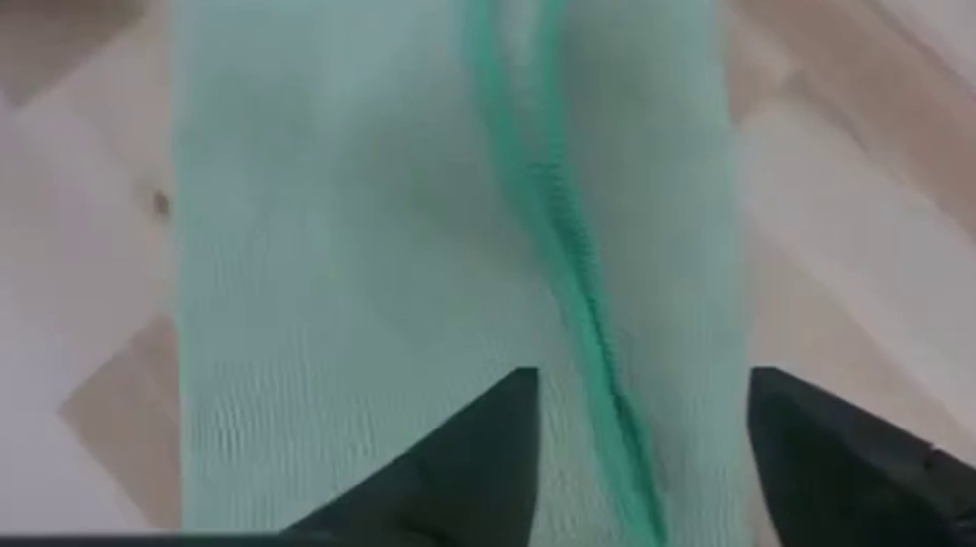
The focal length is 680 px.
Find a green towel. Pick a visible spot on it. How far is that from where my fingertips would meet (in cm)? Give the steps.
Where the fingertips would meet: at (644, 388), depth ≈ 10.9 cm
Green towel: at (456, 177), depth ≈ 19.3 cm
Ahead = object depth − fingertip depth = 19.3 − 10.9 = 8.4 cm
Right of the fingertips ≈ -4.5 cm
Down from the fingertips ≈ -4.6 cm
Total distance = √(ahead² + right² + down²) = √(8.4² + (-4.5)² + (-4.6)²) = 10.6 cm
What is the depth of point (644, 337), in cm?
19.2
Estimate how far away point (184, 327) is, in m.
0.19
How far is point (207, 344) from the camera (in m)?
0.18
